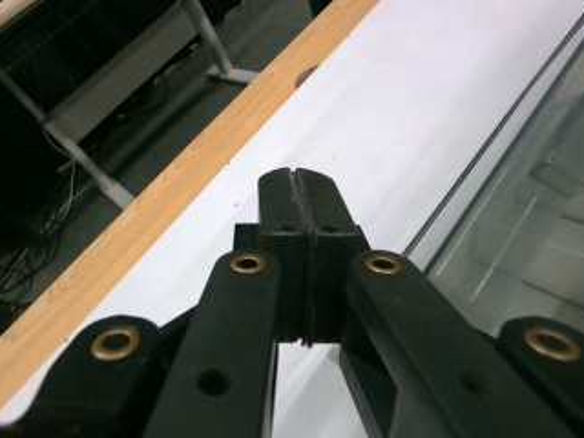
Measure the spot at (190,46) to the box lid at (553,172), straight line. (in cm)
Answer: 231.9 cm
In three-dimensional space, how far apart are the spot at (480,64) and the spot at (281,354), in cm?
Answer: 28.0 cm
Is the spot at (480,64) nearer than 10 cm to the camera or not?
Answer: nope
what's the real distance the spot at (376,157) to the spot at (424,86)
(in cm)
Answer: 8.6 cm
